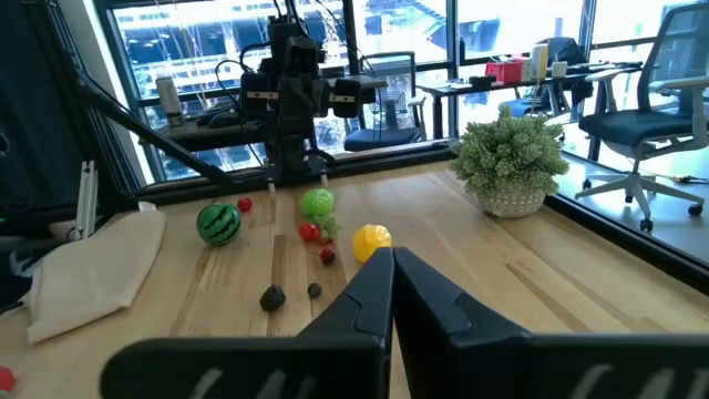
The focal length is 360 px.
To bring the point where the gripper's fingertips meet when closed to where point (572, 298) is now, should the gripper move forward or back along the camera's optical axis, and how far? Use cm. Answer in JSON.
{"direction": "forward", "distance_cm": 23.9}

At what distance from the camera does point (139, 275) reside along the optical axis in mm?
449

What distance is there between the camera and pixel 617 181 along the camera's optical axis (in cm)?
204.9

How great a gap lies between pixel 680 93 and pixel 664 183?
2.062ft

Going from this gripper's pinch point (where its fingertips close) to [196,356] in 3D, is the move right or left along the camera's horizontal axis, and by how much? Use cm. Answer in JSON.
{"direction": "left", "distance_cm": 2.6}

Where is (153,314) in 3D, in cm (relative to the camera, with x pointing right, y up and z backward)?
(-21.9, -12.2, -38.3)

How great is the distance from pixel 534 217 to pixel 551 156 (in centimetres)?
9.0

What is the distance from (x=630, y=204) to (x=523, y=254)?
2170mm

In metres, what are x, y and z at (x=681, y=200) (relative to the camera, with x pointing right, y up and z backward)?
(1.951, 0.006, -2.135)

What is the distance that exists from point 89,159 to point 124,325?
48.8cm

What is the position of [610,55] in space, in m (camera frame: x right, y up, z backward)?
(2.340, 1.337, -3.275)

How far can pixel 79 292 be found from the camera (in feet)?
1.360

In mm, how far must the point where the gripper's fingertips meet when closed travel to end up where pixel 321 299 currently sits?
289

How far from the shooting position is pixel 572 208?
0.496 meters

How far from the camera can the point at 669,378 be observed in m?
0.035

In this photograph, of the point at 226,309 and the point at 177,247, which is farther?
the point at 177,247

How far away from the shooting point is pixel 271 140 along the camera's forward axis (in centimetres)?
68.3

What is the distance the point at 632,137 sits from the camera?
1.720 meters

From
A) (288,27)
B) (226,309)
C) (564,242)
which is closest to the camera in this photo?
(226,309)

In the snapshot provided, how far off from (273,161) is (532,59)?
9.159 ft

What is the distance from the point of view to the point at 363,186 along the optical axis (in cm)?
68.0

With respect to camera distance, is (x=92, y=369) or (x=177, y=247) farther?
(x=177, y=247)

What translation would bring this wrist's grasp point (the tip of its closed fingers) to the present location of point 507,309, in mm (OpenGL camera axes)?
(134, -86, -234)

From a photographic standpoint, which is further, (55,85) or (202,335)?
(55,85)

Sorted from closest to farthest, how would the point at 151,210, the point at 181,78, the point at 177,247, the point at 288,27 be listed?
the point at 177,247
the point at 288,27
the point at 151,210
the point at 181,78

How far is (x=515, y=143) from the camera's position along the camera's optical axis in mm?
462

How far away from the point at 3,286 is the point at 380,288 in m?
0.621
